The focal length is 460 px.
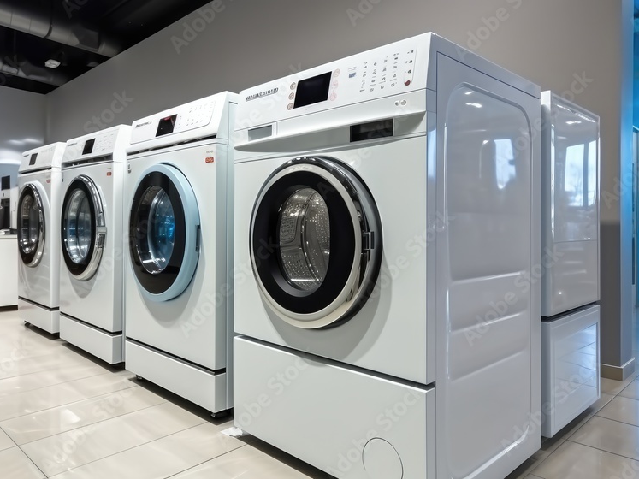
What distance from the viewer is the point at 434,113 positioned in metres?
1.31

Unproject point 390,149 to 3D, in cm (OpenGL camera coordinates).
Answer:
(21, 27, -137)

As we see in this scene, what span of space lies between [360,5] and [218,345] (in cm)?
277

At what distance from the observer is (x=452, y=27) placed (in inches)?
119

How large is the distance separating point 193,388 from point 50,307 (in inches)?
79.4

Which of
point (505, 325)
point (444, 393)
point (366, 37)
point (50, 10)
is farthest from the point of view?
point (50, 10)

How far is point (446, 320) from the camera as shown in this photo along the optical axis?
1363 mm

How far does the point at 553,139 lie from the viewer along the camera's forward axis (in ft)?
6.20

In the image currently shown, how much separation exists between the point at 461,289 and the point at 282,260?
68 cm

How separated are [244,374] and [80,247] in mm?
2048

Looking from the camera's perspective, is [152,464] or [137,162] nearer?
[152,464]

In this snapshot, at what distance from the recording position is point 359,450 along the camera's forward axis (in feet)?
4.76

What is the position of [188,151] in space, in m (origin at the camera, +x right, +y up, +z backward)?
(-0.64, 0.43, -2.21)

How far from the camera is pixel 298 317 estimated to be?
157 cm

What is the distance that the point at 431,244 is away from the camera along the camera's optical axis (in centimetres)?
131

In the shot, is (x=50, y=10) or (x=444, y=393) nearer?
(x=444, y=393)

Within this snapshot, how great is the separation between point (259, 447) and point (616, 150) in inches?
98.6

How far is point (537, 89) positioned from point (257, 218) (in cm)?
123

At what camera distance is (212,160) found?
209 centimetres

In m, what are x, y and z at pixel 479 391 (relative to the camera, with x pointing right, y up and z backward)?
(0.52, -0.49, -1.49)

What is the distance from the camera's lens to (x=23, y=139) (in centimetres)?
742

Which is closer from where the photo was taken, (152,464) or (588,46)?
(152,464)

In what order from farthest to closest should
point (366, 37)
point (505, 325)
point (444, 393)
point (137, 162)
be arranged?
1. point (366, 37)
2. point (137, 162)
3. point (505, 325)
4. point (444, 393)
